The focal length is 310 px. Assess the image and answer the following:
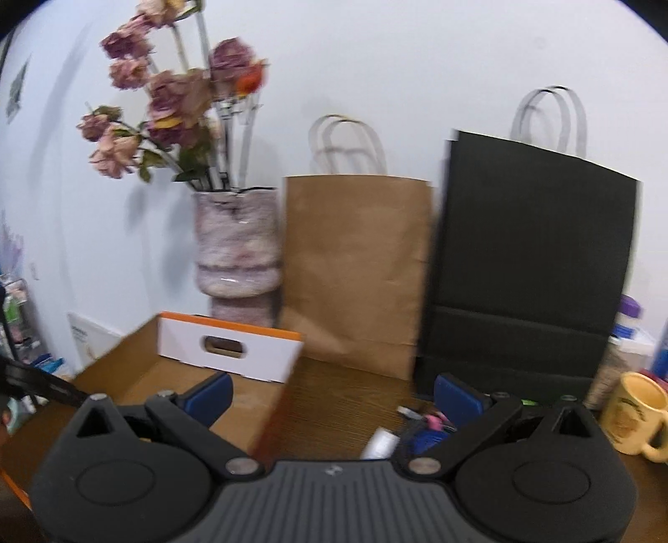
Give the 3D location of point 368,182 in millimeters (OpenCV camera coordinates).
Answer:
(42, -154, 381)

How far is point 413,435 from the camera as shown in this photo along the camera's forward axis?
0.964 feet

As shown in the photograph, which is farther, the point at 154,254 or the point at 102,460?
the point at 154,254

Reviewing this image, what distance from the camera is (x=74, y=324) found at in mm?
864

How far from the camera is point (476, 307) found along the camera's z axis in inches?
13.09

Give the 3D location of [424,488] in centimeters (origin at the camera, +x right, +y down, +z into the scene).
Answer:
(1.7, 3.5, 4.9)

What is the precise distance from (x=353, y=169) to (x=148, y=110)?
0.983ft

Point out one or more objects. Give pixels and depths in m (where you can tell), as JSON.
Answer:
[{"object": "brown paper bag", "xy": [355, 267], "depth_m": 0.410}, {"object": "box", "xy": [175, 376], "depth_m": 0.390}, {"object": "yellow mug", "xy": [635, 414]}, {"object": "black paper bag", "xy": [526, 267], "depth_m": 0.302}]

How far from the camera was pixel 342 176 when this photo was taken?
1.289 feet

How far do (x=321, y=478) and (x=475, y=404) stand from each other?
6.4 cm

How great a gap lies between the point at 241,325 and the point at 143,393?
16.8 cm

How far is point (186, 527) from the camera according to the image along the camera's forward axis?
0.036 meters

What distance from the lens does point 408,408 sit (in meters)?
0.343

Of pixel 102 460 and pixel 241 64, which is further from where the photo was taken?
pixel 241 64

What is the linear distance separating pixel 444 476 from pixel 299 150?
48.4 cm

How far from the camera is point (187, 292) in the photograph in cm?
61.6

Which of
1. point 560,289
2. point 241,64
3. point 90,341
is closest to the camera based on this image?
point 241,64

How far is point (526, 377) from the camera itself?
0.330 meters
